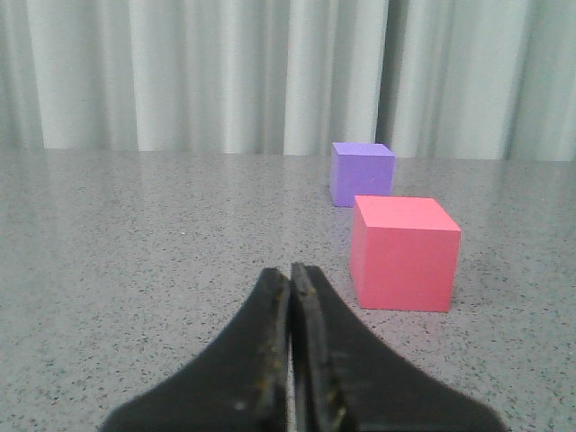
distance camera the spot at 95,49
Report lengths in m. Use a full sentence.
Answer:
The camera sees the spot at 95,49 at a depth of 0.68 meters.
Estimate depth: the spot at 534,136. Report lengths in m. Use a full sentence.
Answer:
The z-distance from the camera to the spot at 534,136 is 0.74 meters.
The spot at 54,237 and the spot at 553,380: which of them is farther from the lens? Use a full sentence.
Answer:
Measured from the camera, the farther of the spot at 54,237 and the spot at 553,380 is the spot at 54,237.
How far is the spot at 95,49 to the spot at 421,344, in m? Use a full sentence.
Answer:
Measured point to point, the spot at 95,49 and the spot at 421,344 are 0.64 meters apart.
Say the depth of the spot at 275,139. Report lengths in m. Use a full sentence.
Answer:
The distance from the camera to the spot at 275,139 is 0.73 meters.
